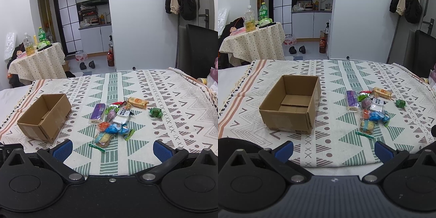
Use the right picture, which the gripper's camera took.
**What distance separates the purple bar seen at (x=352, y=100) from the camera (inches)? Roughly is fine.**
Roughly 19 in from the viewpoint.

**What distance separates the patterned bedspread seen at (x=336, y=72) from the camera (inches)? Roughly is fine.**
Roughly 28 in from the viewpoint.

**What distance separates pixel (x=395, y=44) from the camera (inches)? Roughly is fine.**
Roughly 57 in from the viewpoint.

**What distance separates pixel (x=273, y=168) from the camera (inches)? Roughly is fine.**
Roughly 3 in from the viewpoint.

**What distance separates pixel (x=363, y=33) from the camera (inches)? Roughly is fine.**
Roughly 57 in from the viewpoint.

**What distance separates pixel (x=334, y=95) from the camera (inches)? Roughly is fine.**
Roughly 21 in from the viewpoint.

